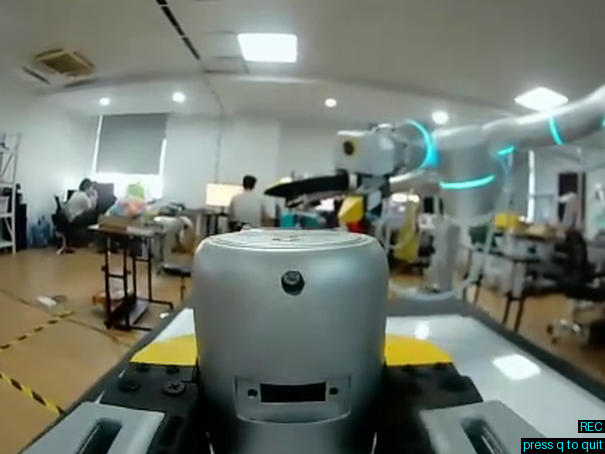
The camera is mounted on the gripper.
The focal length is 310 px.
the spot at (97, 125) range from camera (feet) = 15
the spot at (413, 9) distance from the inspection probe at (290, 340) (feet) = 9
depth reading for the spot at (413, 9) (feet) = 7
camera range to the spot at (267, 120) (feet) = 16
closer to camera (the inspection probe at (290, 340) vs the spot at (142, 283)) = inspection probe at (290, 340)
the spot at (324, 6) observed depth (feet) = 7
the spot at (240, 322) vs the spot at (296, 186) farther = spot at (296, 186)
